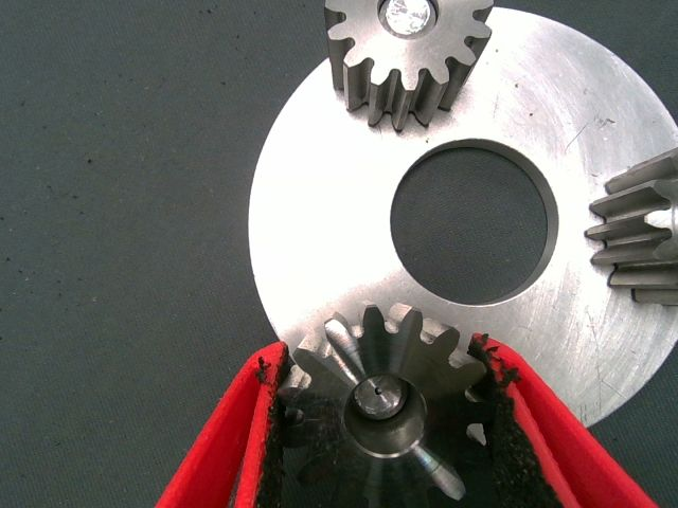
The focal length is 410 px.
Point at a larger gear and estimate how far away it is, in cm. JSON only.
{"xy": [404, 55], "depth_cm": 10.0}
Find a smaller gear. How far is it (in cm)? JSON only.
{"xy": [639, 232], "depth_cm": 10.8}
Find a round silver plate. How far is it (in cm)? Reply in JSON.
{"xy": [549, 101], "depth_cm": 12.6}
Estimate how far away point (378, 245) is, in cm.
12.4
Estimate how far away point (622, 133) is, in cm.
12.6
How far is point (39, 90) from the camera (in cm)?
13.8
